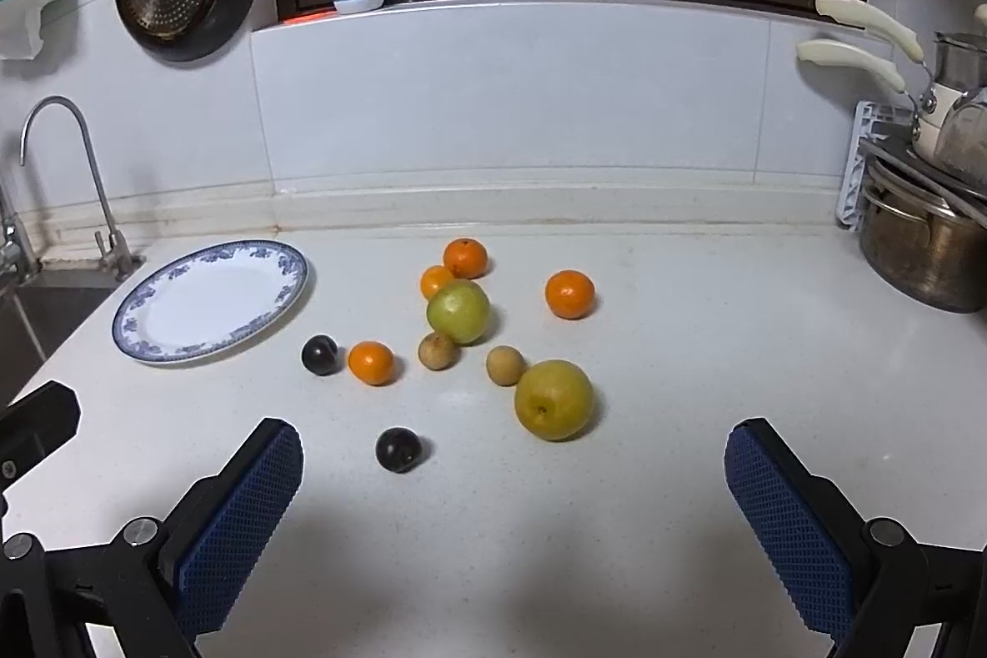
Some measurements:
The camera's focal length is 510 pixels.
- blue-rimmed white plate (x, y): [211, 301]
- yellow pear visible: Yes
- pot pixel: [924, 238]
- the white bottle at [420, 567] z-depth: White bottle not found
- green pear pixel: [457, 312]
